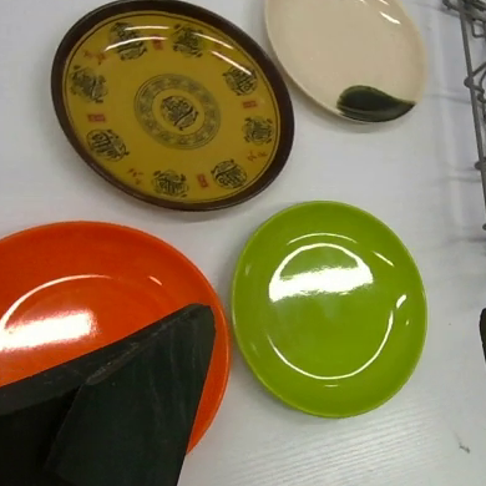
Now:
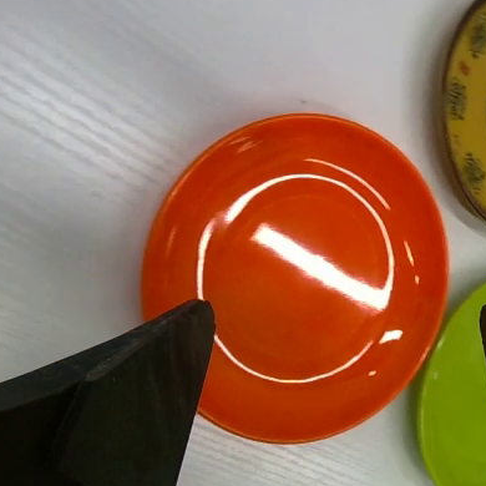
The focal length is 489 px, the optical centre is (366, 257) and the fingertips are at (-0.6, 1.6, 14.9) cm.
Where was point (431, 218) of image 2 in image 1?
[157, 247]
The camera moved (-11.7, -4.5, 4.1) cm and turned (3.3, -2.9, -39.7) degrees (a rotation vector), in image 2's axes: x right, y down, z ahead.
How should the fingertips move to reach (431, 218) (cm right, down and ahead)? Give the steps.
Match in image 1: (157, 247)
Lens distortion: small
Corrected for the turn = (157, 247) rotated by (-3.3, 2.9, 39.7) degrees = (229, 153)
Shift in x = 229 − 431 = -202 px
Pixels from centre = 229 − 366 = -137 px
Depth = (focal length × move right − pixels from centre × move ahead) / shift = (489 × (-11.7) − (-137) × 4.1) / (-202) = (-5721.3 − (-561.7)) / (-202) = -5159.6 / (-202) = 25.5 cm
Right of the camera = (x − centre x) × depth / focal length = (431 − 366) × 25.5 / 489 = 3.4 cm
Down from the camera = (y − centre y) × depth / focal length = (218 − 257) × 25.5 / 489 = -2.0 cm
From the fingertips = (right, down, depth) − fingertips = (3.4, -2.0, 25.5) − (-0.6, 1.6, 14.9) = (4.0, -3.6, 10.6) cm
Between the fingers? no
